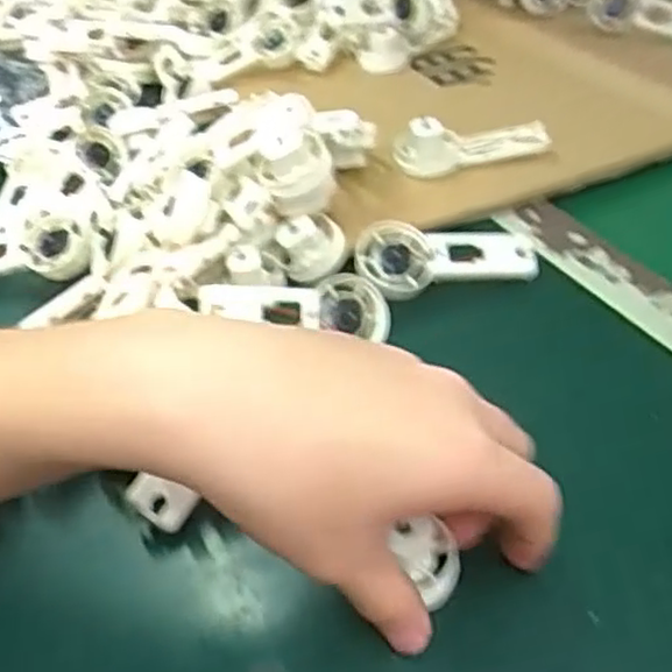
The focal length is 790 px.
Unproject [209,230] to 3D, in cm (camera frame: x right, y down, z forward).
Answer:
(-6.8, -5.7, 42.2)

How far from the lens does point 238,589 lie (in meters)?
0.321

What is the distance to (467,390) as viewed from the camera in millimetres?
264

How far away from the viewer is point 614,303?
415 millimetres

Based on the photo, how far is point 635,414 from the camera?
0.354 m

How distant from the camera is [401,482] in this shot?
0.231m

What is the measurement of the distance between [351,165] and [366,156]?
1.2 cm

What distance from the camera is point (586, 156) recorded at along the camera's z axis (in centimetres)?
49.6

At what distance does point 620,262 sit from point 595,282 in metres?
0.023

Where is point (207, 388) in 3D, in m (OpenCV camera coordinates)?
(-0.036, 0.015, 0.220)

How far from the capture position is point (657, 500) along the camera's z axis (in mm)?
323

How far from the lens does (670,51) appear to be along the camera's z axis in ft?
2.013

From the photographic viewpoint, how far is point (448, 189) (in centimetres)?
48.6

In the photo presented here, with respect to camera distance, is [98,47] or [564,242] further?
[98,47]

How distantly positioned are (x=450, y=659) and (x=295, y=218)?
0.247 meters

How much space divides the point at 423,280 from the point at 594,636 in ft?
0.651

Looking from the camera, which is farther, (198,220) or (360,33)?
(360,33)

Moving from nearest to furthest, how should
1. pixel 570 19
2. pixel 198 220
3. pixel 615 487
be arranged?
pixel 615 487 < pixel 198 220 < pixel 570 19

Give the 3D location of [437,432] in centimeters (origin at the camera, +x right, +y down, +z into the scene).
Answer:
(3.0, 2.9, 23.5)

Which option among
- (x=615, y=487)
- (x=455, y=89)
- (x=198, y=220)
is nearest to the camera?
(x=615, y=487)

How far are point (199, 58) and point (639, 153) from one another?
13.66 inches

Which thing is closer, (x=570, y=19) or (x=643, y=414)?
(x=643, y=414)

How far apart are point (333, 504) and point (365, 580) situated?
0.040m
